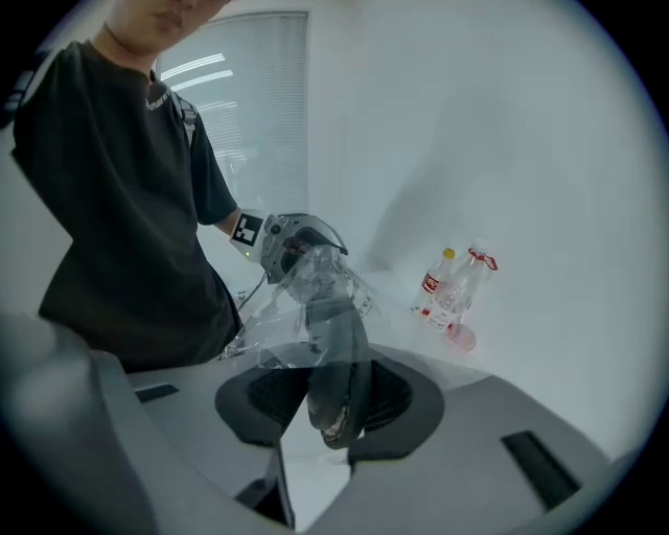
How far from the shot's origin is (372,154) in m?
0.58

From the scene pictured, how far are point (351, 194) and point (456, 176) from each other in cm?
57.1

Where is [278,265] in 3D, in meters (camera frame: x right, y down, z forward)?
(-0.094, 0.001, 0.264)

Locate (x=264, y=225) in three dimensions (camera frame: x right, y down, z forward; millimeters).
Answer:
(-115, -68, 251)

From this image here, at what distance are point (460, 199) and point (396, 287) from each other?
0.39 meters

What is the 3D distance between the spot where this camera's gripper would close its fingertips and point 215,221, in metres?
0.36

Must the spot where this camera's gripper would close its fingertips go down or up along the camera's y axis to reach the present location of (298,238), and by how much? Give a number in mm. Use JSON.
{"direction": "up", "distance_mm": 97}

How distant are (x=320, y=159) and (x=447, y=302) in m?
1.10

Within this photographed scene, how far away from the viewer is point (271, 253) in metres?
0.26

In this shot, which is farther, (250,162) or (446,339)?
(250,162)

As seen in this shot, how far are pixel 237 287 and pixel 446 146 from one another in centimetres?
172.5

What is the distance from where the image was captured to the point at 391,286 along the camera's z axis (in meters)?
0.60

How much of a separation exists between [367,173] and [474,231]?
521 mm

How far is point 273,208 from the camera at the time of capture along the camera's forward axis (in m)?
1.21

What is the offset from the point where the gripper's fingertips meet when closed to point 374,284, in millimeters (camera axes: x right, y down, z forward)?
(175, 26, 515)

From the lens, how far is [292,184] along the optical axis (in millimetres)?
1135

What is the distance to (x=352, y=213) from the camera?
2.719ft

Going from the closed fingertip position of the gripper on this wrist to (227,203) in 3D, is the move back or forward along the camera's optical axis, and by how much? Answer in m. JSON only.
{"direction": "forward", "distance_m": 0.199}

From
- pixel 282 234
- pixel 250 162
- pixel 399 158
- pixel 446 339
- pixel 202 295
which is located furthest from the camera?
pixel 250 162

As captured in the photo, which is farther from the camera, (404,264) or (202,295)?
(404,264)

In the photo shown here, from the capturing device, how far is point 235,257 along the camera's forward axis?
1.24 meters

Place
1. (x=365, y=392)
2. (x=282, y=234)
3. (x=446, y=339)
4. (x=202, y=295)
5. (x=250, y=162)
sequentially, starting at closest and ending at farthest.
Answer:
(x=365, y=392), (x=202, y=295), (x=282, y=234), (x=446, y=339), (x=250, y=162)

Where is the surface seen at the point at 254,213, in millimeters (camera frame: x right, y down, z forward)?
(-139, -91, 255)

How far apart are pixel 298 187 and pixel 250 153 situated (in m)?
0.45

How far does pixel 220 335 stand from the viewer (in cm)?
20.7

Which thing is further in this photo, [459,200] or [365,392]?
[459,200]

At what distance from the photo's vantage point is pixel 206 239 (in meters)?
1.09
